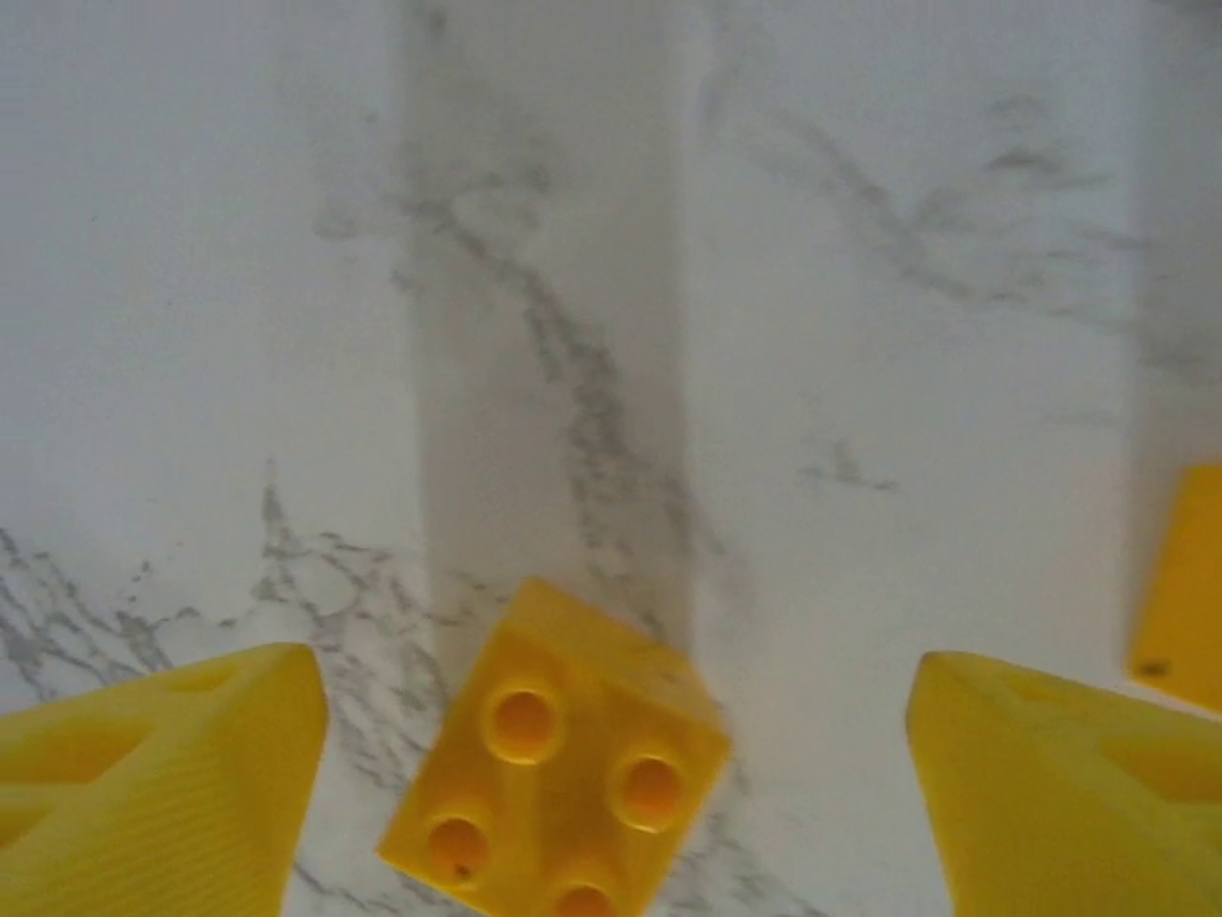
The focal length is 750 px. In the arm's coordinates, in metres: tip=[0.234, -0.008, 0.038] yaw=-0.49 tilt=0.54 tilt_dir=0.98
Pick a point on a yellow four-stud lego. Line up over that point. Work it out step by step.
Yellow four-stud lego: at (556, 763)
Where the gripper would land: (615, 688)
Offset right in the picture ~ -0.007 m
Offset up in the picture ~ -0.005 m
Picture right, in the arm's axes = (cos(yaw), sin(yaw)) = (cos(-0.49), sin(-0.49)) = (0.882, -0.471)
Picture up, in the arm's axes = (-sin(yaw), cos(yaw)) = (0.471, 0.882)
Move = offset right * picture right + offset up * picture up = -0.007 * (0.882, -0.471) + (-0.005) * (0.471, 0.882) = (-0.009, -0.001) m
New position = tip + move = (0.234, -0.008) + (-0.009, -0.001) = (0.225, -0.009) m
Length of the move = sqrt((-0.009)**2 + (-0.001)**2) = 0.009 m
Already lined up (within 0.02 m)? 0.009 < 0.02, so yes
